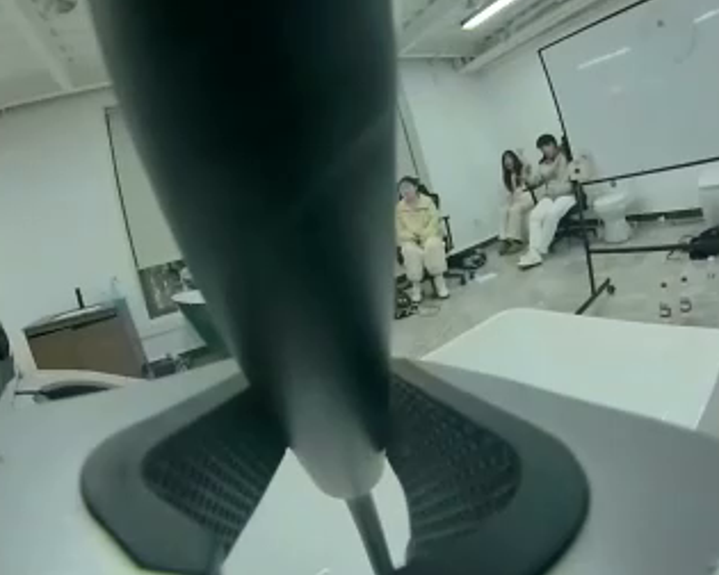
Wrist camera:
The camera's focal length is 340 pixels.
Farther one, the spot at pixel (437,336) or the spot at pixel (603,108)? The spot at pixel (437,336).
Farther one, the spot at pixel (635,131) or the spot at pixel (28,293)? The spot at pixel (28,293).
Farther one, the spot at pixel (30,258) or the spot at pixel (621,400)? The spot at pixel (30,258).
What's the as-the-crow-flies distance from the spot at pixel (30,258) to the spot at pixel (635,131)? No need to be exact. About 4.5 m.
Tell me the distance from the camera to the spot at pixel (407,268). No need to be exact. About 3.2 m.
